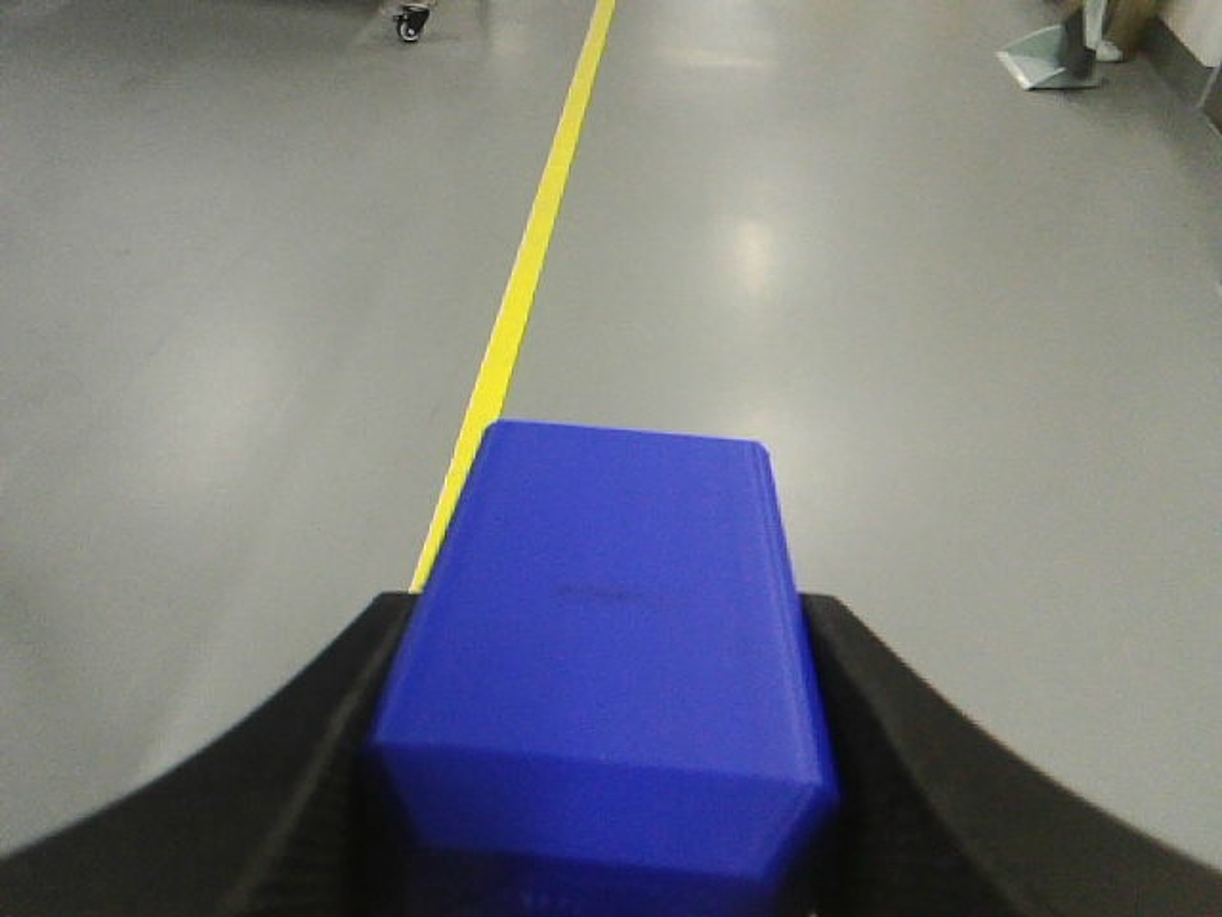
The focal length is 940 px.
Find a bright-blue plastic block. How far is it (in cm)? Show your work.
Pixel: (600, 740)
Edge pixels: (392, 669), (812, 669)
Size in the image = 812 − 392 = 420 px
Real size ≈ 4.5 cm
Depth = focal length × real size / size in the image = 940 × 4.5 / 420 = 10.1 cm
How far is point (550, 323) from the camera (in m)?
1.820
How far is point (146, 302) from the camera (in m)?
1.776
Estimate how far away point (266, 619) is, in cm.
129.3
